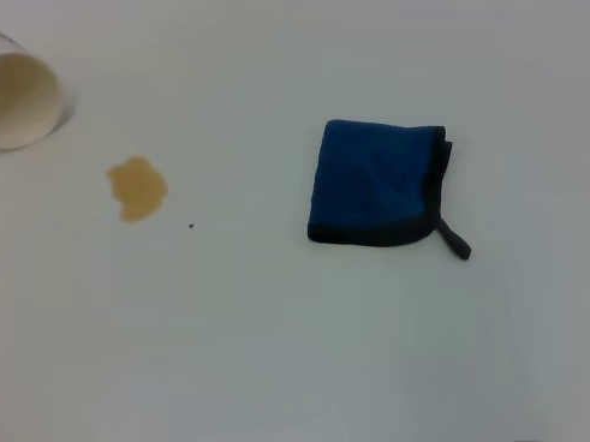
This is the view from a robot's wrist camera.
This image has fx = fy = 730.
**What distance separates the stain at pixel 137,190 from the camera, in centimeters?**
The stain at pixel 137,190 sits about 61.6 cm away.

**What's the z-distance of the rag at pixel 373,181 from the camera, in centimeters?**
Looks like 59.6 cm.

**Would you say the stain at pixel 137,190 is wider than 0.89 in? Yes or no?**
Yes.

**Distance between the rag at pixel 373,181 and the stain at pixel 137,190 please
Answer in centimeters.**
19.8 cm

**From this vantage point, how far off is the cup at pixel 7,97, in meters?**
I'd estimate 0.629 m.

